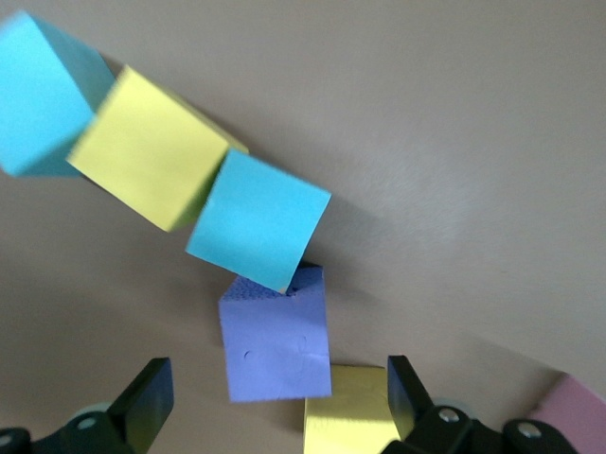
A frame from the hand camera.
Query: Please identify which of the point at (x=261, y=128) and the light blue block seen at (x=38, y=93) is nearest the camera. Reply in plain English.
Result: Of the point at (x=261, y=128) and the light blue block seen at (x=38, y=93), the camera is closer to the light blue block seen at (x=38, y=93).
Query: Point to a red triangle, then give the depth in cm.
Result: I can't find the red triangle in this picture.
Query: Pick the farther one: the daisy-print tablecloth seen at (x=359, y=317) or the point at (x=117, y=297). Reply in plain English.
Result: I can't tell, because I don't see any daisy-print tablecloth.
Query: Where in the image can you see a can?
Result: The camera can't see the can from here.
